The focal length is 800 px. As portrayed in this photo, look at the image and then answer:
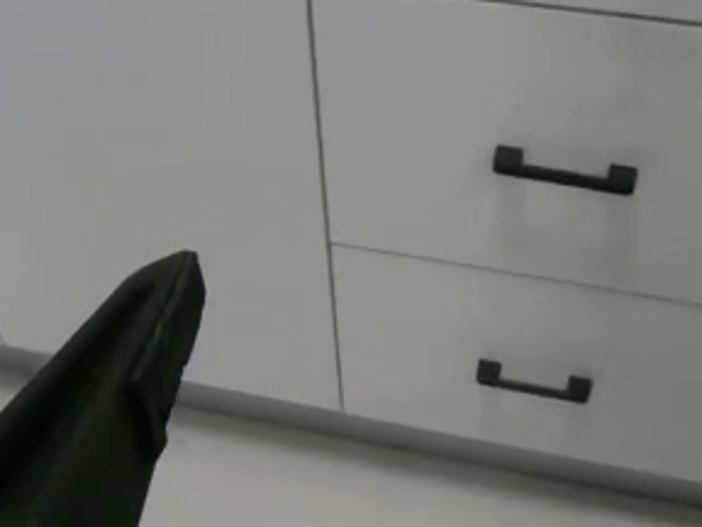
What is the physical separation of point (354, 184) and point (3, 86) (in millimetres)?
299

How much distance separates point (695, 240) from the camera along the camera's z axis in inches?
22.16

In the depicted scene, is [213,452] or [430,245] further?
[213,452]

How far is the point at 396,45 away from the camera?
56.0 centimetres

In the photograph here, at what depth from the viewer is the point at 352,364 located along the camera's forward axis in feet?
2.470

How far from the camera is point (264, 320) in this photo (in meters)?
0.756

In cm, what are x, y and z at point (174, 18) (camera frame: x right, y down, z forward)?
(-12.2, -17.2, 61.0)

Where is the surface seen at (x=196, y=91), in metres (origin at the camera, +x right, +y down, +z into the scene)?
(-0.113, -0.127, 0.639)

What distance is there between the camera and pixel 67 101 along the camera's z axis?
690 millimetres

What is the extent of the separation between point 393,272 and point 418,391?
0.444ft

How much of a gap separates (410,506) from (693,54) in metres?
0.519

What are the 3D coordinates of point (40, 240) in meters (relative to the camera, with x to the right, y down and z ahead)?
(-0.284, -0.019, 0.798)

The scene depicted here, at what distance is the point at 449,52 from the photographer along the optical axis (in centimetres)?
55.0

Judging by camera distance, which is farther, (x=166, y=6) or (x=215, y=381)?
(x=215, y=381)

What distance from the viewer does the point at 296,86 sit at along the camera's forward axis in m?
0.606

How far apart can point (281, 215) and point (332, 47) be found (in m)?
0.156

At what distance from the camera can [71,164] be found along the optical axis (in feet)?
2.385

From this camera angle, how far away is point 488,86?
553mm

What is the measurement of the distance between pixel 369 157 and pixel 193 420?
43.0cm

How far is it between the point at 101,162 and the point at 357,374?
0.939 feet
